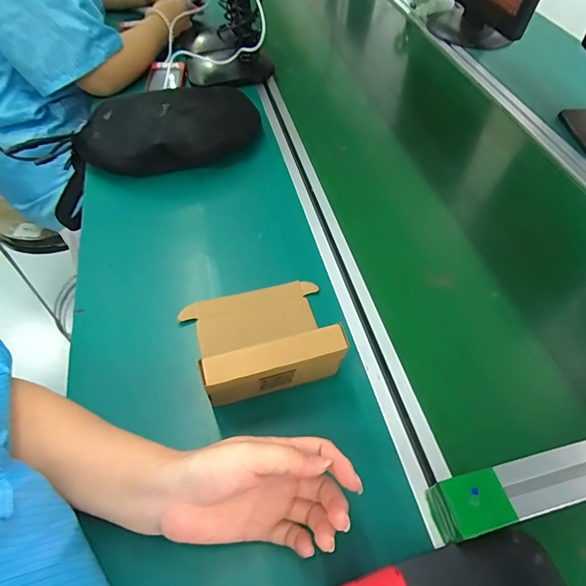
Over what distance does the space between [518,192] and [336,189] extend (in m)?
0.49

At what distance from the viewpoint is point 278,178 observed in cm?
61.0

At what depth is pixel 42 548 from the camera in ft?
0.82

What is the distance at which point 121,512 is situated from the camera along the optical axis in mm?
281

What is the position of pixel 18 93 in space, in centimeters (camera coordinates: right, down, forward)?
(-45.1, -32.8, 66.1)

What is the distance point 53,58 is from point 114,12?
31.8 cm

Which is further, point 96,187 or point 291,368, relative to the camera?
point 96,187

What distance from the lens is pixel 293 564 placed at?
1.055ft

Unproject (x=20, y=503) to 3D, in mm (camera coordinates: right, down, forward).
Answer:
(-171, 132, 252)

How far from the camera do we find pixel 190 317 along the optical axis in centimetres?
45.2

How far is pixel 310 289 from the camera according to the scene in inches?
19.04

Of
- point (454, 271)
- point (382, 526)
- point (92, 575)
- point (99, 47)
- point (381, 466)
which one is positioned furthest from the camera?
point (454, 271)

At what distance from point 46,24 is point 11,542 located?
25.82 inches

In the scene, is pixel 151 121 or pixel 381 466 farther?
pixel 151 121

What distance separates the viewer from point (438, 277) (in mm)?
1199

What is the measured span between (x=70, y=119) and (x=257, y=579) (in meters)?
0.77

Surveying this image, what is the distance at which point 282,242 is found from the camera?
0.53 m

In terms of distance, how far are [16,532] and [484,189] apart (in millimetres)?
1145

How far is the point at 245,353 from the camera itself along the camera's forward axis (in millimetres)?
341

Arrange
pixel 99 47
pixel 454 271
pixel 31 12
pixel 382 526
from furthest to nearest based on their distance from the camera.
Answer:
pixel 454 271 > pixel 99 47 > pixel 31 12 > pixel 382 526

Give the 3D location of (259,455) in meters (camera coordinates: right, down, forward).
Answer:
(-0.024, 0.114, 0.281)

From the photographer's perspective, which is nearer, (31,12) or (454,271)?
(31,12)

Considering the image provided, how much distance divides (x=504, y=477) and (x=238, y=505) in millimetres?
216
